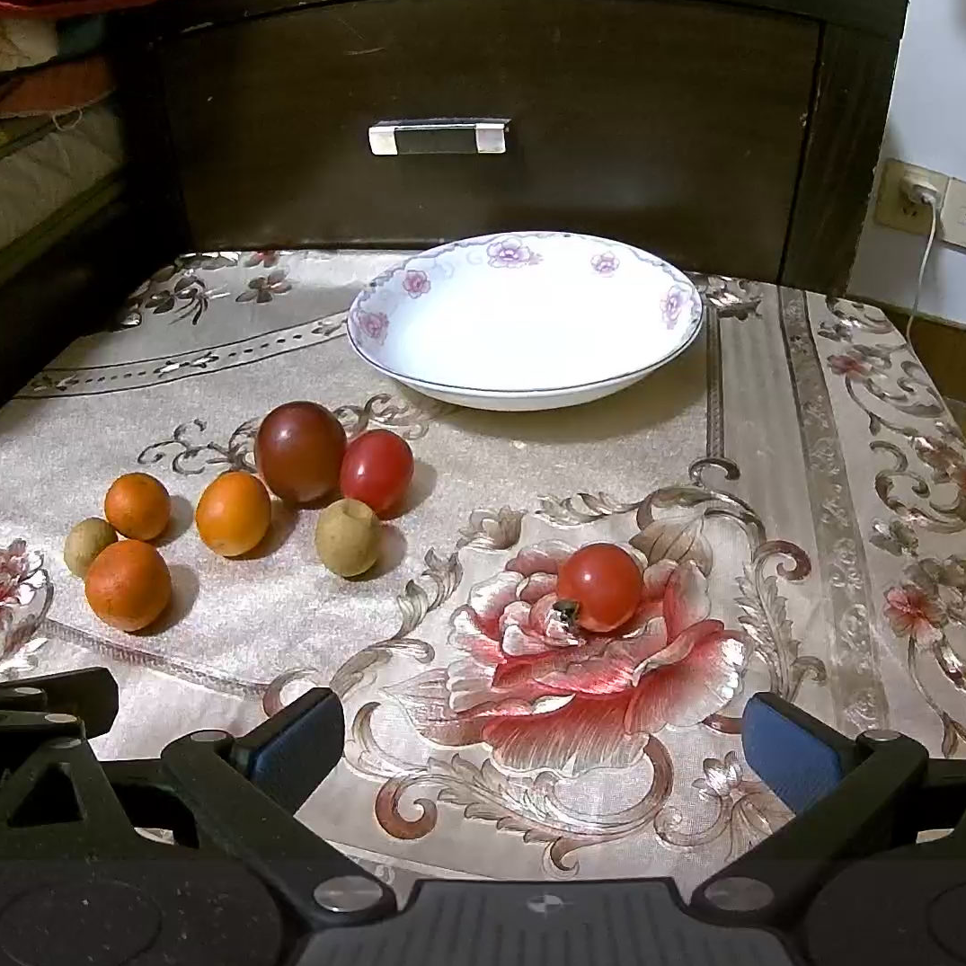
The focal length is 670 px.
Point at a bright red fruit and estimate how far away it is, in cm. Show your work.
Pixel: (376, 469)
Endpoints: (343, 461), (410, 482)
Size in the image = sqrt((410 - 343)^2 + (482 - 461)^2) = 70 px
True size: about 2.9 cm
Distance = focal length * true size / size in the image = 670 * 2.9 / 70 = 27.8 cm
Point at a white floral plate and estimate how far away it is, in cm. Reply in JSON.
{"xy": [507, 319], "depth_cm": 36.2}
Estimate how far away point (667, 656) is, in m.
0.219
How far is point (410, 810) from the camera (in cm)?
18.2
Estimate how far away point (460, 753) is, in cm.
19.5
